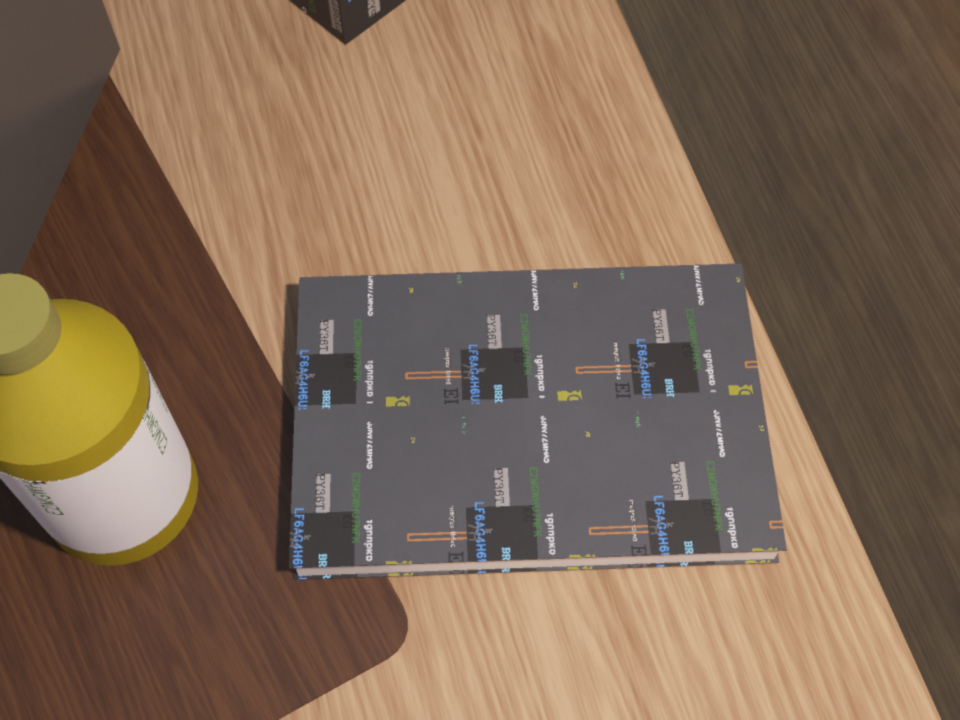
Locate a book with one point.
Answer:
(529,423)

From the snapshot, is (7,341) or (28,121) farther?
(28,121)

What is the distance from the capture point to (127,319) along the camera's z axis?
1.883 ft

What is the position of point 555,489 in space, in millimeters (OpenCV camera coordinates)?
(31, 53, 518)

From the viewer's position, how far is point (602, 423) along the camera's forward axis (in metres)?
0.532

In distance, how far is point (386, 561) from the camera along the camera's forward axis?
50.4cm

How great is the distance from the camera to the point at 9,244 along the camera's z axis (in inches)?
22.48

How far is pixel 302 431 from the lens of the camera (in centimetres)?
53.0

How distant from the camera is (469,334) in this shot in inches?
21.75

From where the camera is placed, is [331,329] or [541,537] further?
[331,329]

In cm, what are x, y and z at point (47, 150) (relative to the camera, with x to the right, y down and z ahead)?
(-20.3, -9.8, 59.1)

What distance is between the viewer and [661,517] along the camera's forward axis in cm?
51.2

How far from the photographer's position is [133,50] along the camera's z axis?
0.652 metres

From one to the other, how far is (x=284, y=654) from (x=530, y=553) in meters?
0.106

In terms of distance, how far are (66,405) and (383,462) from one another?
0.475ft

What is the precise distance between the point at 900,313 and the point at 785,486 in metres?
0.202

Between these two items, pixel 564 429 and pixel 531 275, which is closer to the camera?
pixel 564 429

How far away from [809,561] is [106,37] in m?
0.420
